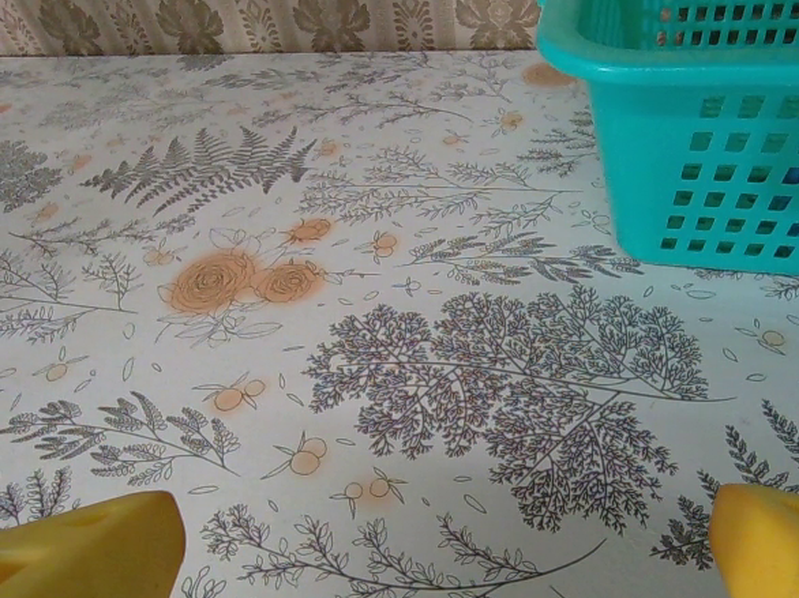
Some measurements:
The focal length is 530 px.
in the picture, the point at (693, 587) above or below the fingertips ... Below
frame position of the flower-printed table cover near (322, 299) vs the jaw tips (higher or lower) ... Higher
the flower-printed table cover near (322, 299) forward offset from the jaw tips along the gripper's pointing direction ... 15.8 cm
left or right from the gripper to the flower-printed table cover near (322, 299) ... Left
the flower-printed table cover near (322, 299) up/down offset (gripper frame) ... Down by 2.7 cm
